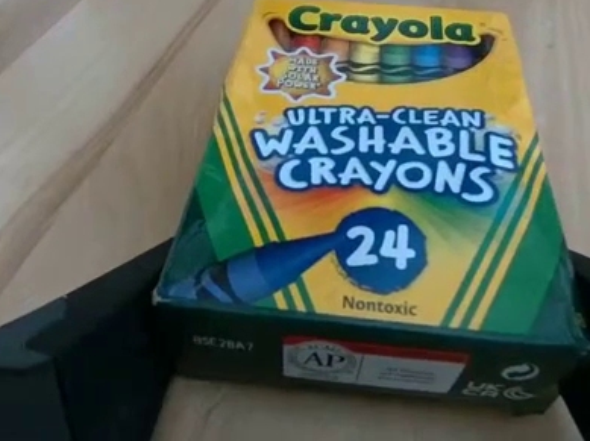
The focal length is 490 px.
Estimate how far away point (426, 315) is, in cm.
7.2
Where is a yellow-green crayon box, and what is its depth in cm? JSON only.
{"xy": [367, 273], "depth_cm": 7.6}
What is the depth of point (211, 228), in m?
0.08
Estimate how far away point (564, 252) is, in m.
0.08
